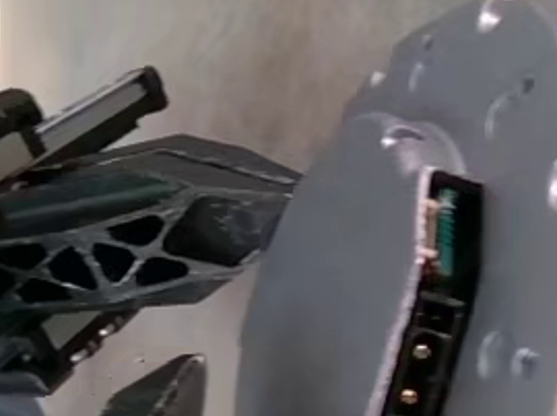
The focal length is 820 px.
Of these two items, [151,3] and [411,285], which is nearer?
[411,285]

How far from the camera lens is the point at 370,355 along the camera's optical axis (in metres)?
0.08

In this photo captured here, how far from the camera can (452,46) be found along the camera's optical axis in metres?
0.10

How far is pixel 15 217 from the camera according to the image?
6.01 inches

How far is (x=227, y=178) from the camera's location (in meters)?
0.14

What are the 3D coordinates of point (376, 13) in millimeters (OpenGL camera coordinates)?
(26, 51, -217)

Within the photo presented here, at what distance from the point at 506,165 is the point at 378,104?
36 mm

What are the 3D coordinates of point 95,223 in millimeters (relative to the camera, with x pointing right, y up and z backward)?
(-32, -3, -146)

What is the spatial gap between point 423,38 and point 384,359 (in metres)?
0.04

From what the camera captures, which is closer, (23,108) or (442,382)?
(442,382)

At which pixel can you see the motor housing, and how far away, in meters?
(508, 388), 0.069 meters

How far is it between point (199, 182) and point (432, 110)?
5.2 centimetres

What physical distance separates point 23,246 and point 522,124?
10.5 cm

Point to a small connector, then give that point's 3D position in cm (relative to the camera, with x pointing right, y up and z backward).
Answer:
(430,309), at (1.5, -1.0, -7.9)

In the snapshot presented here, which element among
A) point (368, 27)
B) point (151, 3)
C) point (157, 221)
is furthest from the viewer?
point (151, 3)

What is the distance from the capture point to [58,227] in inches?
5.85

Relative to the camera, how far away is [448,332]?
7.9 cm

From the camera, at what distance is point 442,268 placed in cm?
7.9

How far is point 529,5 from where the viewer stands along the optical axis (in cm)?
8.5
